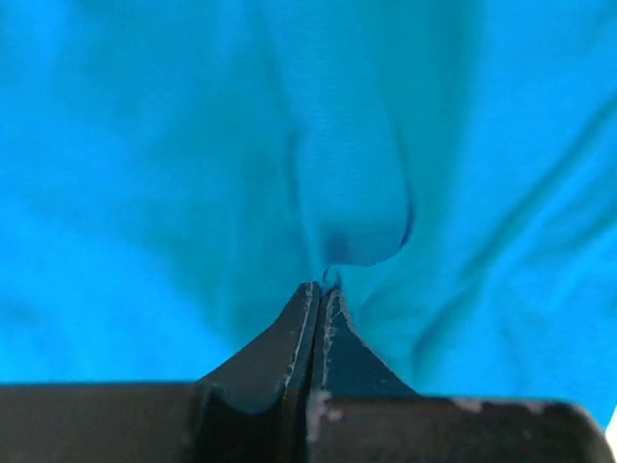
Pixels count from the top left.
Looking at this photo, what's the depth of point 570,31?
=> Around 15.6cm.
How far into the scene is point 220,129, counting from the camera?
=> Around 16.1cm.
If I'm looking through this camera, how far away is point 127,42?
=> Around 15.1cm.
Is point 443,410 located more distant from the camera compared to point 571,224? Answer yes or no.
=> No.
